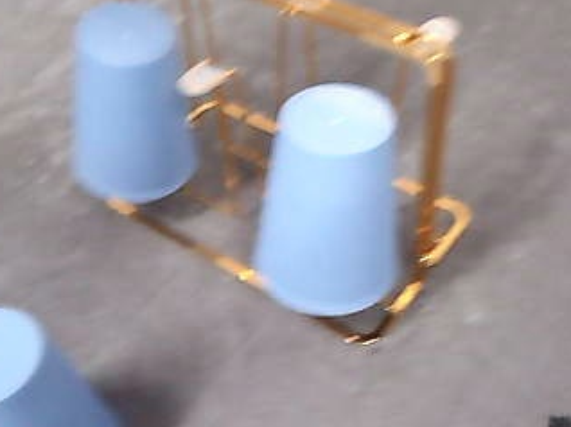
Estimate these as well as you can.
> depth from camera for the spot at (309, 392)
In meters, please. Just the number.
0.465
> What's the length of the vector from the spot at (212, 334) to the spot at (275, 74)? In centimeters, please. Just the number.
25.5
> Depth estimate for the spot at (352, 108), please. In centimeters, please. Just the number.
39.9
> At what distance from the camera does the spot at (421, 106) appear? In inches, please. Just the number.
24.5
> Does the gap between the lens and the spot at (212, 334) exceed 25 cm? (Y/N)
Y
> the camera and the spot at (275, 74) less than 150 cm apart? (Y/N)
Y
